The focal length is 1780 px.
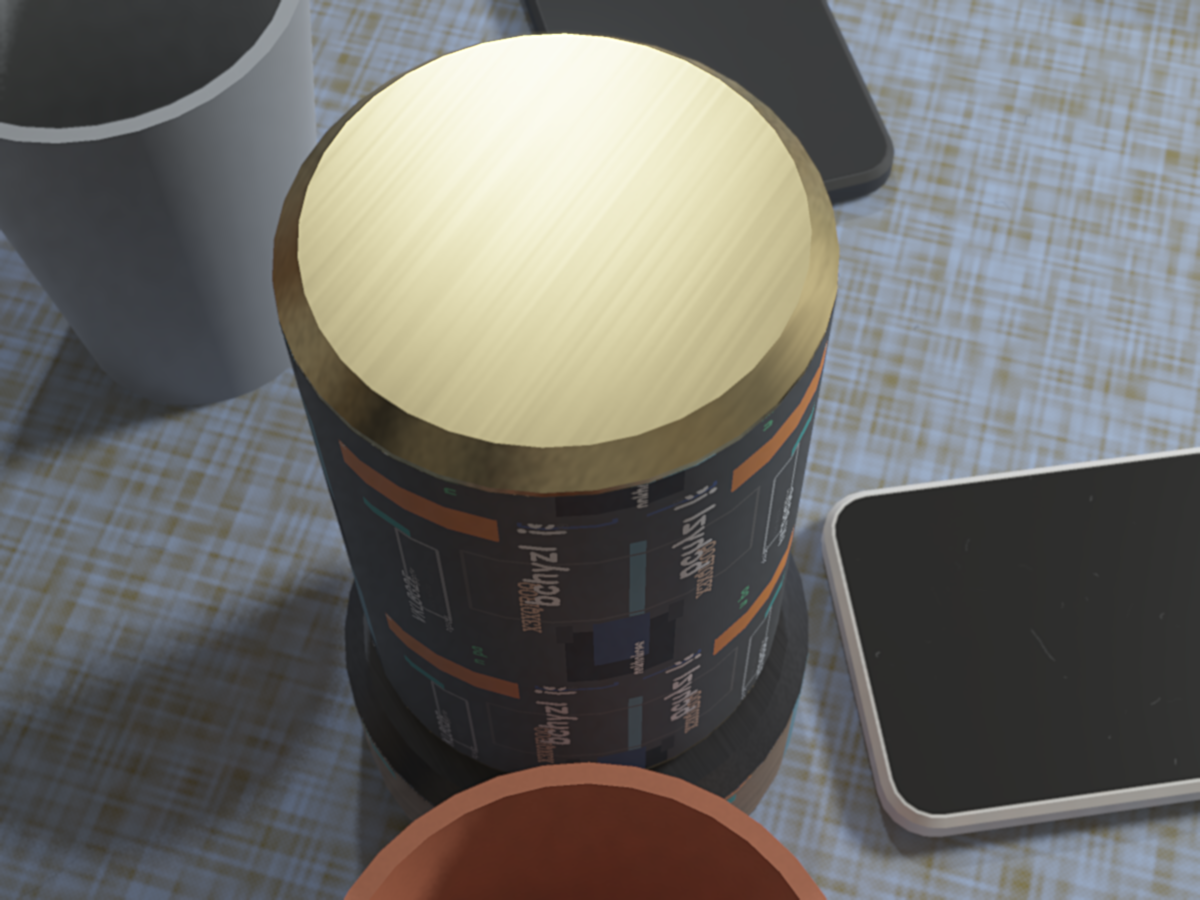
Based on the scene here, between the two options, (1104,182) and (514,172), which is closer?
(514,172)

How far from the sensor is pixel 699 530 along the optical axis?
233 millimetres

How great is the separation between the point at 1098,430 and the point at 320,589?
16.8 cm

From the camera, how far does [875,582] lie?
35.5cm

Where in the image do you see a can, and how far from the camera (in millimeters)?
(562, 386), 217 millimeters

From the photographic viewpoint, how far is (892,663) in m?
0.346

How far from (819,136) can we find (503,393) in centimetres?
21.6

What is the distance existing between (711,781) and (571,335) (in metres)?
0.115

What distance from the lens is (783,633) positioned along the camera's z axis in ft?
1.050

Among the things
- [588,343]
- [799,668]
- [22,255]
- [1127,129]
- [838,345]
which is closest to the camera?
[588,343]

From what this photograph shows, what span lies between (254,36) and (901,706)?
7.29 inches

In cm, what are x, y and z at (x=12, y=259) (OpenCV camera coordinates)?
(-13.4, -4.4, 40.7)

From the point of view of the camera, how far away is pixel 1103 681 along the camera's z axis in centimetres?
34.3

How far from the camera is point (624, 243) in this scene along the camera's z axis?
22.8cm

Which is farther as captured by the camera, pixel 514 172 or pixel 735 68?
pixel 735 68

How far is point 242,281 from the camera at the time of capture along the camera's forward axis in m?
0.350

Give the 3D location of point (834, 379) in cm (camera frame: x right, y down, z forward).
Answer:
(5.1, -1.5, 38.8)

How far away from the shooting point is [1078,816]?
0.337 meters
